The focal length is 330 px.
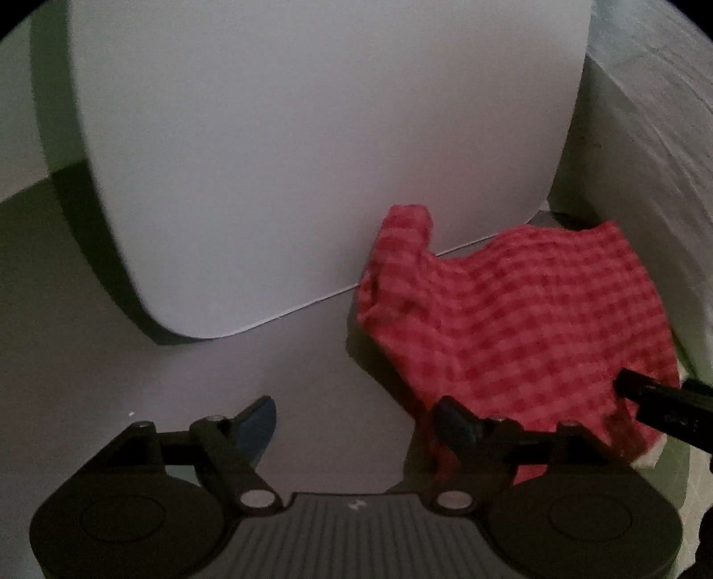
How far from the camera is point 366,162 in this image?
0.504ft

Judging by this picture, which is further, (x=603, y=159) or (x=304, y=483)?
(x=603, y=159)

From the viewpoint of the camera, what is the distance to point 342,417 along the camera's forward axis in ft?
0.501

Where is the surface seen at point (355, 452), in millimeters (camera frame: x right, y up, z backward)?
(-2, -65, -143)

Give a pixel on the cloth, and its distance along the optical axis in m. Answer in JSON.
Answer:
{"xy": [512, 321], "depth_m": 0.170}

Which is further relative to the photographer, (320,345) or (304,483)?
(320,345)

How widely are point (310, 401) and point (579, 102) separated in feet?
1.071

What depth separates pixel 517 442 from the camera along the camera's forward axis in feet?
0.269

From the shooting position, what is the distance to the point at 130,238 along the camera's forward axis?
0.380 ft

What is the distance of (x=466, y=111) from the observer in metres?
0.159

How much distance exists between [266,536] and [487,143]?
0.227 metres

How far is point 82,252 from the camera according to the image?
191mm

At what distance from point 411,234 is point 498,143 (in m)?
0.102

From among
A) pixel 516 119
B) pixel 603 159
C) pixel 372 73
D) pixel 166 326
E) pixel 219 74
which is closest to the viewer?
pixel 219 74

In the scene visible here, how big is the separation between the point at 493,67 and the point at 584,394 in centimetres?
19.5

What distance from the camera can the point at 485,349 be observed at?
168 millimetres

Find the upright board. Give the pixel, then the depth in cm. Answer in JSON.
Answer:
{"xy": [311, 156], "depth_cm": 13.7}

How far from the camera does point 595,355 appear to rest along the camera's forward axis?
16.6cm

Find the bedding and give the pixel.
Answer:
(646, 112)

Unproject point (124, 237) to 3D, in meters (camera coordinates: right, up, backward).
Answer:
(-0.102, 0.032, -0.114)
